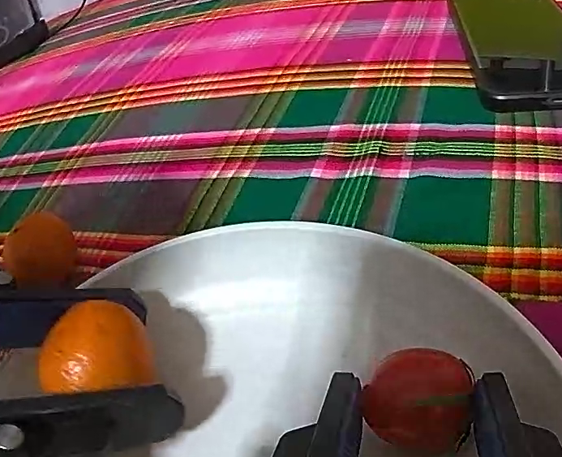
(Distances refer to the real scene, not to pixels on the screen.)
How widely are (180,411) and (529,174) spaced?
0.508 ft

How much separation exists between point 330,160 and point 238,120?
0.073 metres

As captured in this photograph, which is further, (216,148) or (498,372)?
(216,148)

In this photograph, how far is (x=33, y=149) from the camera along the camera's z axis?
1.103ft

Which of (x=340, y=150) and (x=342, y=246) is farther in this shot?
(x=340, y=150)

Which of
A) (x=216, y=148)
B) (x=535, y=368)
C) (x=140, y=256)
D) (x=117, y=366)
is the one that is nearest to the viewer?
(x=535, y=368)

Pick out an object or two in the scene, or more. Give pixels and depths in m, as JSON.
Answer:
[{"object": "red tomato", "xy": [421, 400], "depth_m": 0.106}]

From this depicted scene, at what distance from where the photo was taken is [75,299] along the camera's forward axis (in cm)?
14.3

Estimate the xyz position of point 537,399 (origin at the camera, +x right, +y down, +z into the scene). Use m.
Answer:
(0.058, 0.040, 0.100)

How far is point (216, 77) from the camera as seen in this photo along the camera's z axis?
0.318 metres

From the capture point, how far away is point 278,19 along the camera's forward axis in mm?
372

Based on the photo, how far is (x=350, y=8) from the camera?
0.358 metres

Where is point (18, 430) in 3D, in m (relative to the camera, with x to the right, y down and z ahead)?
(-0.064, 0.043, 0.097)

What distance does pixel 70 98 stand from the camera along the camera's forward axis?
38.1 centimetres

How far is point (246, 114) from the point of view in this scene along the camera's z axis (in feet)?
0.889

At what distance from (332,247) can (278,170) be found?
84 millimetres

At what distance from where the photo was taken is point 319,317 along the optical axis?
0.491ft
